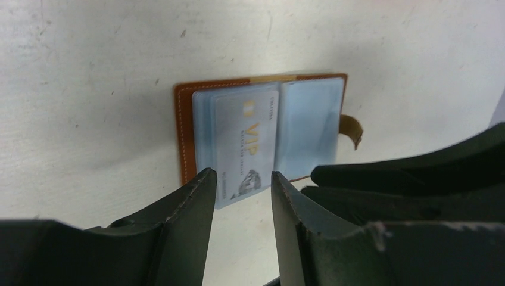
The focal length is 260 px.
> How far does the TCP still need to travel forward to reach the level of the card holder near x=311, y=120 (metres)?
Estimated 0.083 m.
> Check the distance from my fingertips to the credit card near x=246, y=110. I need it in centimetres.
The fingertips are 5.9 cm from the credit card near x=246, y=110.
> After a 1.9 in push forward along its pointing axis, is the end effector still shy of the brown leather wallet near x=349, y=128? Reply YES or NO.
YES
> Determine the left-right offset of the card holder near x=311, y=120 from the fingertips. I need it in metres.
Best guess: 0.058 m to the right.
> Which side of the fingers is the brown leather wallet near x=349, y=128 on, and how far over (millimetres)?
Probably 102 mm to the right.
